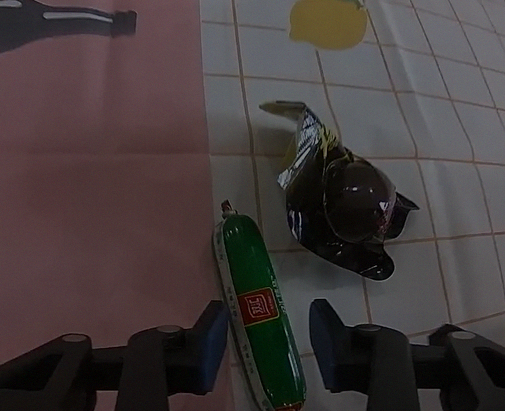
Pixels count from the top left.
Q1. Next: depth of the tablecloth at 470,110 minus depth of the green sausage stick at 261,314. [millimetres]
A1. 108

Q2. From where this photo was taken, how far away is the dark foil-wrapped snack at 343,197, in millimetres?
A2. 182

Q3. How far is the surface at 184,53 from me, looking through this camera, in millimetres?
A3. 222

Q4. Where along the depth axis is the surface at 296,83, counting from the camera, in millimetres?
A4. 235

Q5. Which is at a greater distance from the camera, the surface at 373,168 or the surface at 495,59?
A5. surface at 495,59

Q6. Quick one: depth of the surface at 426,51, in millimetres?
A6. 281

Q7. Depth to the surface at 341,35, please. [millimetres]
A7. 260

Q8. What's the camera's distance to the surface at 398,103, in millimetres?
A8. 252

